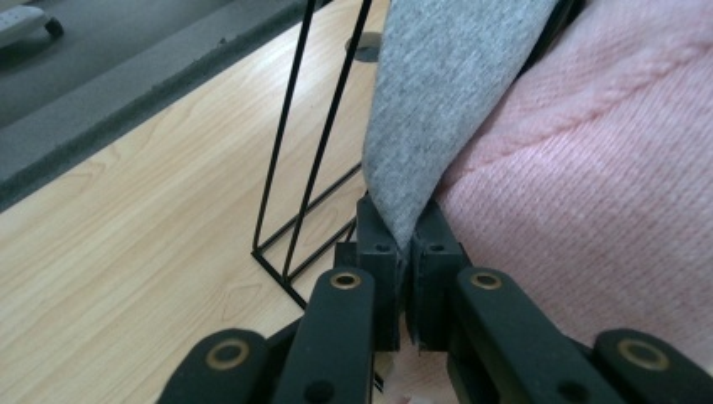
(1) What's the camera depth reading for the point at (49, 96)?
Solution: 118.2 cm.
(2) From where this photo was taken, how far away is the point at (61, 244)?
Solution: 25.3 cm.
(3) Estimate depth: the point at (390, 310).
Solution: 8.2 cm.
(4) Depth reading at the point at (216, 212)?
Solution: 26.4 cm.
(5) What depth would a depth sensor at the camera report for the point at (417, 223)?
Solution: 9.3 cm.
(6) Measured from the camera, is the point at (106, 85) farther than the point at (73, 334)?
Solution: Yes.
